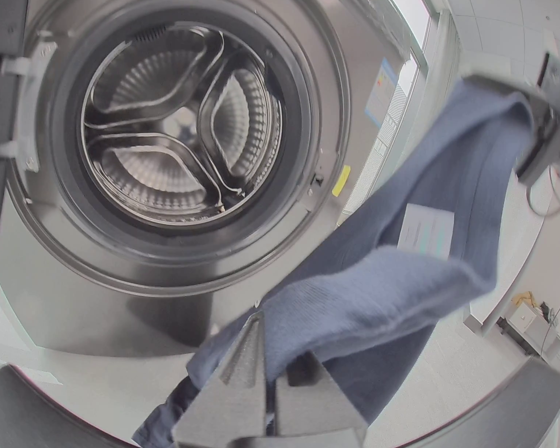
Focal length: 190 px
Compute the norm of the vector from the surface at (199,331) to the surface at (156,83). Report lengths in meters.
0.550

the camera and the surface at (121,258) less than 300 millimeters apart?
yep

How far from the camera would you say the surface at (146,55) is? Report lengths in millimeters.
269

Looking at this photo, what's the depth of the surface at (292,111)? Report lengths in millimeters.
238

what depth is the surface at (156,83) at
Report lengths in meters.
0.307

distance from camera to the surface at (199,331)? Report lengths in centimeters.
34.1

